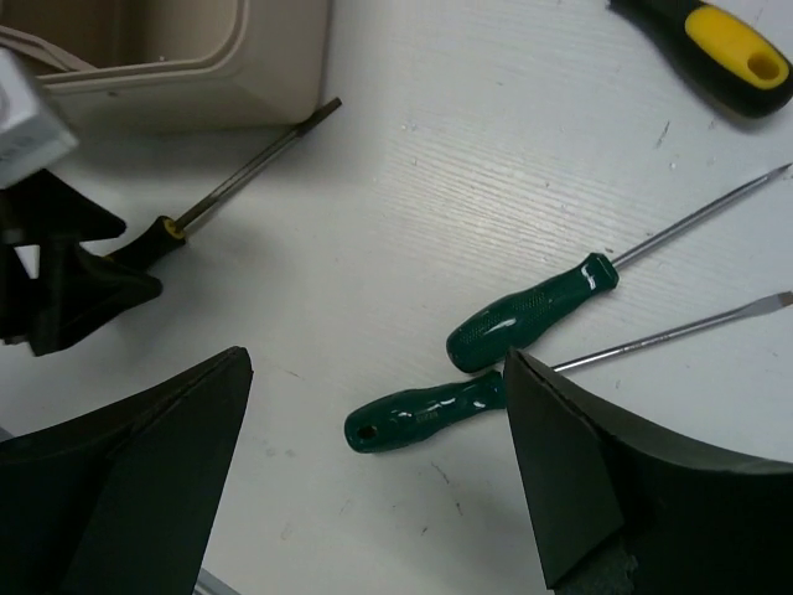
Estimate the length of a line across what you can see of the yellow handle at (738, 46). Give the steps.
True size: about 2.0 cm
Edges: (724, 65), (751, 29)
Size in the image = sqrt((751 - 724)^2 + (65 - 29)^2) = 45 px
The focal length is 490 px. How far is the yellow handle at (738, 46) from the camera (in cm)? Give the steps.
Distance from the camera = focal length * true size / size in the image = 490 * 2.0 / 45 = 21.8 cm
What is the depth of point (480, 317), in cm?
26.5
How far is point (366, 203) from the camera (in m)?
0.31
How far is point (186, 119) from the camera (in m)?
0.32
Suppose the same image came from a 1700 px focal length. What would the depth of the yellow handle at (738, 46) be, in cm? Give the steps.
Distance from the camera = focal length * true size / size in the image = 1700 * 2.0 / 45 = 75.6 cm
